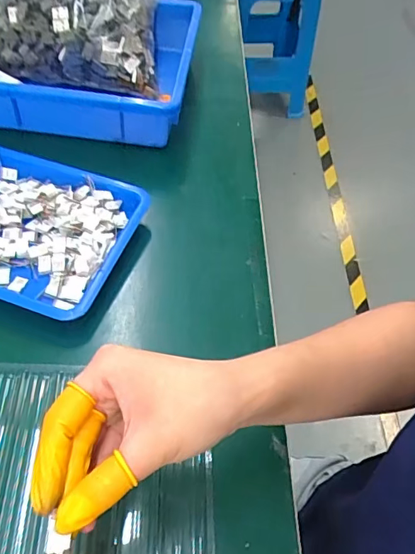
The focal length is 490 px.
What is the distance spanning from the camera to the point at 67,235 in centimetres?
46.3

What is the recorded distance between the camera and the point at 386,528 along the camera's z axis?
0.811ft

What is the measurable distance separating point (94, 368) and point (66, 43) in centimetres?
48.0

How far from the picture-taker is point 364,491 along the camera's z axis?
0.286m

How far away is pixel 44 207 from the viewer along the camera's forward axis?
47.5 cm

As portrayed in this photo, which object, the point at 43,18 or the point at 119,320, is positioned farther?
the point at 43,18

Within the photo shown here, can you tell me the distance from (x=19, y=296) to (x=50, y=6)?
0.372 metres

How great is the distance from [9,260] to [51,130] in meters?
0.200

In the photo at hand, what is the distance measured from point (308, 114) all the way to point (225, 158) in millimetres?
1511

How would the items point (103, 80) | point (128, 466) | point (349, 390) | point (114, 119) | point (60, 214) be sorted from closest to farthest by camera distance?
1. point (128, 466)
2. point (349, 390)
3. point (60, 214)
4. point (114, 119)
5. point (103, 80)

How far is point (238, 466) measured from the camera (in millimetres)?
351

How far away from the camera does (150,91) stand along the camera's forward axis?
614 millimetres

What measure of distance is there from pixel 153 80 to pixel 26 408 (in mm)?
431

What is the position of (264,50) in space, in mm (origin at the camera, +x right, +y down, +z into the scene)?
(225, -920, 2117)

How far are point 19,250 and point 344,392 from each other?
31.4 centimetres

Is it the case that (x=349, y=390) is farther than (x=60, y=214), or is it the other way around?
(x=60, y=214)

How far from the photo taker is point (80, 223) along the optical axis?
0.470 metres

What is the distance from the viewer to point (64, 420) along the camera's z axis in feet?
0.757

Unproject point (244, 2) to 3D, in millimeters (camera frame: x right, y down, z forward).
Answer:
(121, -967, 1843)

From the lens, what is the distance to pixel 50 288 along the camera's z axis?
0.428 metres

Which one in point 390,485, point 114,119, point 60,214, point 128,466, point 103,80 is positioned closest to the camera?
point 128,466

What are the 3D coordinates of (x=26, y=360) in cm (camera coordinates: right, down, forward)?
(-15.1, 7.0, 38.7)

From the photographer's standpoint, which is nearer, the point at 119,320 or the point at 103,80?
the point at 119,320
